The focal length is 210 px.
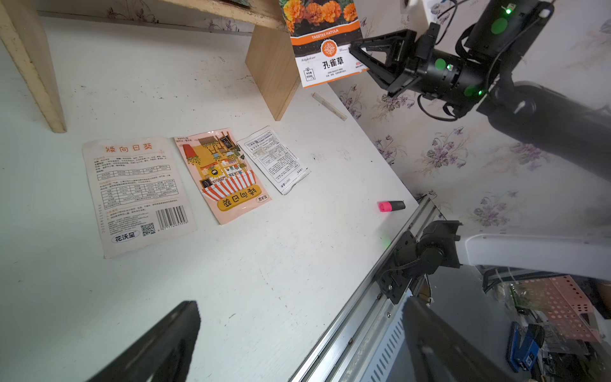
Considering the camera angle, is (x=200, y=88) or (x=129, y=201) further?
(x=200, y=88)

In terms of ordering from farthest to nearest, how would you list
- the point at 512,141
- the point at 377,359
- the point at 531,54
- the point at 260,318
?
the point at 512,141 > the point at 531,54 > the point at 377,359 > the point at 260,318

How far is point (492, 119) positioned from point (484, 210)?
0.489 metres

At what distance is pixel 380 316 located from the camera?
43.0 cm

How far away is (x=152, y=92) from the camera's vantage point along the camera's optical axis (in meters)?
0.411

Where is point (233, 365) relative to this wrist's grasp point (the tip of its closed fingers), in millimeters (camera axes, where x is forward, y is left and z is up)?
(192, 91, -172)

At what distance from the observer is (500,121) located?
0.958ft

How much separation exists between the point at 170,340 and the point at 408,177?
0.827 m

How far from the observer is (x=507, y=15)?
0.839ft

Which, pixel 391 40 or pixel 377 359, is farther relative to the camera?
pixel 377 359

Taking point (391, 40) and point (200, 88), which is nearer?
point (391, 40)

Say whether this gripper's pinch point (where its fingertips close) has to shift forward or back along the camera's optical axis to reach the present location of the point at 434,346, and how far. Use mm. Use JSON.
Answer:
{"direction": "back", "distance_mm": 20}

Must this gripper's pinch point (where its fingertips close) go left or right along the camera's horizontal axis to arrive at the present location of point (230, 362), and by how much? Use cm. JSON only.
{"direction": "left", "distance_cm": 9.5}

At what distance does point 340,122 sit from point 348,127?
0.103ft

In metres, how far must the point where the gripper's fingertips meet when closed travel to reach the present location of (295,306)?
0.299

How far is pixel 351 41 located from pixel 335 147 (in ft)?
0.998

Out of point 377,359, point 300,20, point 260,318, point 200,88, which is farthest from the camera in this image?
point 200,88

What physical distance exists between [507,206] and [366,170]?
421 millimetres

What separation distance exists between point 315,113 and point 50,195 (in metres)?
0.562

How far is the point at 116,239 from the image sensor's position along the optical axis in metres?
0.287

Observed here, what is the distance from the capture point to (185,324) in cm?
8.4

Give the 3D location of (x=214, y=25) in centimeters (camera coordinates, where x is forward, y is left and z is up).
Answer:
(60.7, 24.8, 43.1)

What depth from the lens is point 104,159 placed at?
321 millimetres

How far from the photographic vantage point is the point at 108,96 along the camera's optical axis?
368 millimetres

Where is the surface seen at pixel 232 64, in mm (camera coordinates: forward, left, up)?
(561, 181, 303)

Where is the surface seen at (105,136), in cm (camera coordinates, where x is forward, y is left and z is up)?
(33.7, 30.9, 7.7)

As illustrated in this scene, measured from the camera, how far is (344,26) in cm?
32.3
